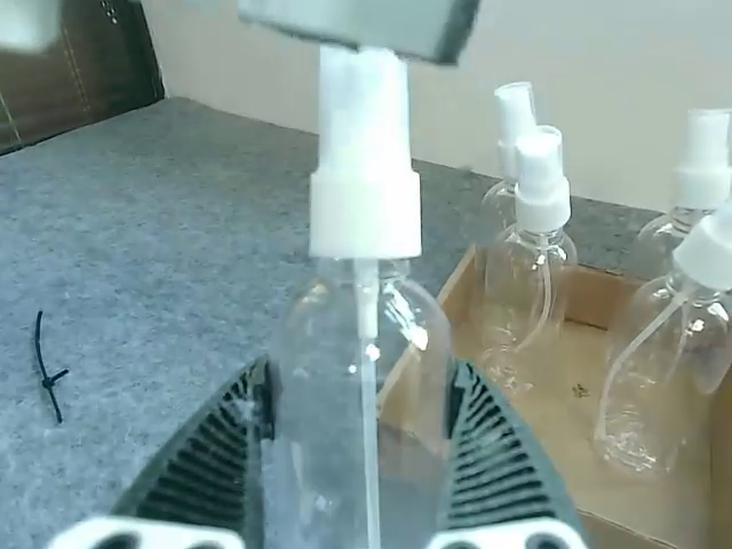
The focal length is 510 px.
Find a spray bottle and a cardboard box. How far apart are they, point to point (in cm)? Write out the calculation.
Spray bottle: pixel (532, 256), depth ≈ 23.1 cm
Cardboard box: pixel (675, 511), depth ≈ 22.5 cm
Offset across the image ≈ 12.7 cm
Depth offset = 23.1 - 22.5 = 0.6 cm
Total distance = √(offset across the image² + depth offset²) = √(12.7² + 0.6²) = 12.7 cm
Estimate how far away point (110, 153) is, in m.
0.56
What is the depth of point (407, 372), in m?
0.11
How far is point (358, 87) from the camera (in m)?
0.10
